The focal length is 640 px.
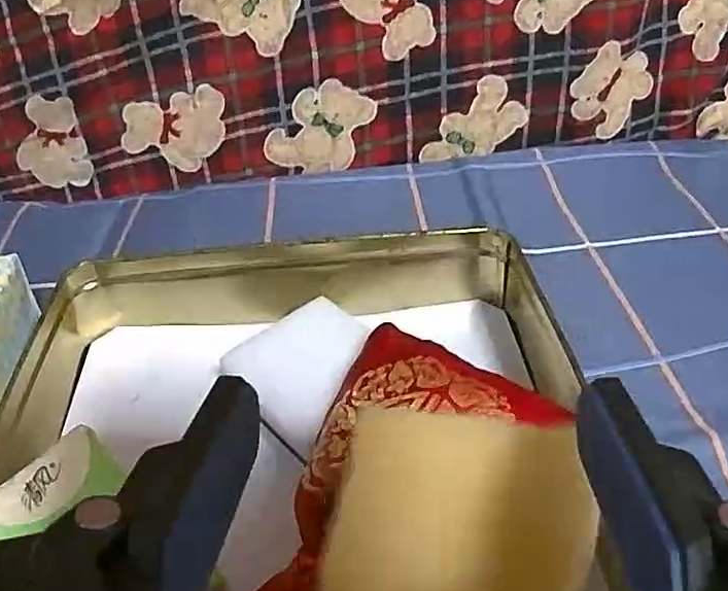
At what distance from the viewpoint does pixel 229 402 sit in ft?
0.360

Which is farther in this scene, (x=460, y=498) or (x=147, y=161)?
(x=147, y=161)

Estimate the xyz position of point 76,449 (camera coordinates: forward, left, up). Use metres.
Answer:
(0.178, 0.089, -0.049)

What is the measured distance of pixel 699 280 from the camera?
0.304m

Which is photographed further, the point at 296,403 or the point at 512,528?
the point at 296,403

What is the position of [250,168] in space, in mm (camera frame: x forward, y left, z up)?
(422, 78, 85)

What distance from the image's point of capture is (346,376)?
0.225 meters

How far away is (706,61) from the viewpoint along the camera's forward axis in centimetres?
38.3

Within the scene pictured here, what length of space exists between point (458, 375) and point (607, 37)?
29.2 cm

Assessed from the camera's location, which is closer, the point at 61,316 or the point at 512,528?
the point at 512,528

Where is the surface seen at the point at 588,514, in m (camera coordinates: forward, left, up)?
(0.123, -0.046, -0.048)

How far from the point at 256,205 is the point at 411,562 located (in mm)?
294

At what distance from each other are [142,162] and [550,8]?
11.41 inches

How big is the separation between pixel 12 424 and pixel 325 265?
0.477 ft

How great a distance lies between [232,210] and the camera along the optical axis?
1.258ft

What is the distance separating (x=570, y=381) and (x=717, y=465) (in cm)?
8.4

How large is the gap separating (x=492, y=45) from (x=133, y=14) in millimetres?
227

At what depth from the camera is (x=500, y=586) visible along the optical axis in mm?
120

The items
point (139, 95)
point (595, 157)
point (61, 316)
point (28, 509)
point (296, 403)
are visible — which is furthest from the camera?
point (595, 157)

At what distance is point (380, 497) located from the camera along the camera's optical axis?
132mm

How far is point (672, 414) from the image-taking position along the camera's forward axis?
0.240 metres

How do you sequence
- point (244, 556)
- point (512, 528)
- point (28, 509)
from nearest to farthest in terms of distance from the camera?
point (512, 528), point (28, 509), point (244, 556)

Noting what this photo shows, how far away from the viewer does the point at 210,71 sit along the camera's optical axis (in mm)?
371
